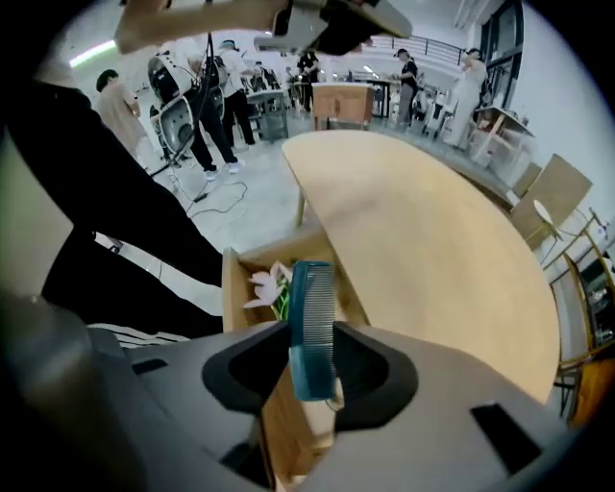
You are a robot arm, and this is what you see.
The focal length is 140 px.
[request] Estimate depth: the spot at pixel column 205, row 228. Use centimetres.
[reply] 90.3 centimetres or so.
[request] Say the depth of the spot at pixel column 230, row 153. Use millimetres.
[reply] Looks like 1249 millimetres.
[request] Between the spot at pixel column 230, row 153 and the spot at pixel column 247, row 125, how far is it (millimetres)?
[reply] My estimate is 1025 millimetres.
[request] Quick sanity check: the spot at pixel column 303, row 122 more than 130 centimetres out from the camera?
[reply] yes
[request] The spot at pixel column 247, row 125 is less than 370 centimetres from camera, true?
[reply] yes
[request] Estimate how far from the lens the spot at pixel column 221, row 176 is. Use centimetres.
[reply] That's 133.3 centimetres.
